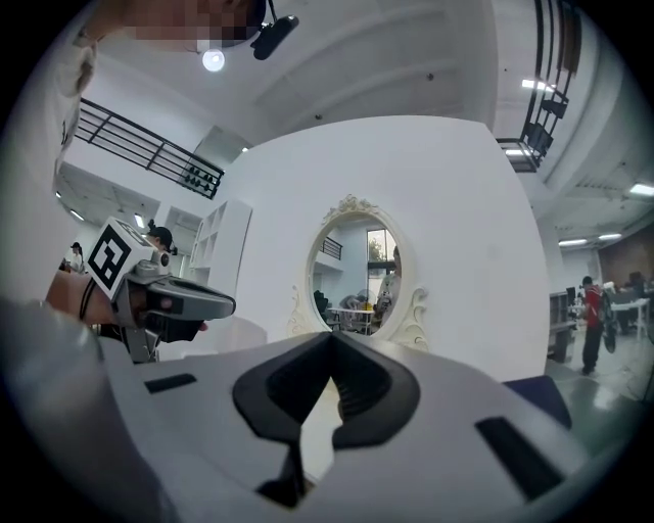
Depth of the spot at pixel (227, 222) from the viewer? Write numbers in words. one hundred seventeen centimetres
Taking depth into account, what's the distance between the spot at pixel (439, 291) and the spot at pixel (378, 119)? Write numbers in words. one hundred ten centimetres
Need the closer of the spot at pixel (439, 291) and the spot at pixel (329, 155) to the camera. the spot at pixel (439, 291)
